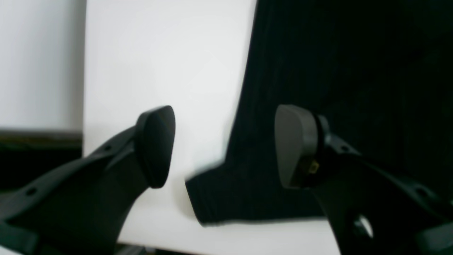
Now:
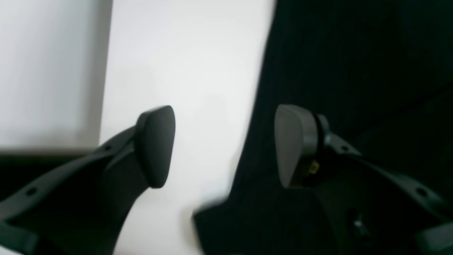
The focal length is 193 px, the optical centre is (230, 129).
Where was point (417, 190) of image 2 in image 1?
on the gripper
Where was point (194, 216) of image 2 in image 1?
[186, 183]
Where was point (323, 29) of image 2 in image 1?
out of view
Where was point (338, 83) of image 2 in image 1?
[338, 39]
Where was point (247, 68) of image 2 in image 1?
[241, 27]
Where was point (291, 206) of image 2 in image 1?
hidden
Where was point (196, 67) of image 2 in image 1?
[187, 28]
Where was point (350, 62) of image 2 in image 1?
[351, 16]
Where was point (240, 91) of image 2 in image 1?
[234, 51]
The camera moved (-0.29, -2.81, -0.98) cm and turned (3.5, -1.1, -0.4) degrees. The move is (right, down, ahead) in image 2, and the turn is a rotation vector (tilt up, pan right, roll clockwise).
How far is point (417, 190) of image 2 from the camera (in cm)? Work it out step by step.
In image 1: it moves with the camera, so can't triangulate
Depth by eye ~ 5.3 cm
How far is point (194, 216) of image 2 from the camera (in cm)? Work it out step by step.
In image 1: (186, 183)
Lens distortion: small
Without the rotation = (186, 183) rotated by (-3.5, 1.1, 0.4) degrees = (189, 195)
Shift in y = 195 - 216 = -21 px
Pixels from centre = 195 - 129 = 66 px
Depth = (focal length * move down - pixels from centre * move ahead) / shift = (193 * (-2.81) - 66 * (-0.98)) / (-21) = (-542.33 - (-64.68)) / (-21) = -477.65 / (-21) = 22.7 cm
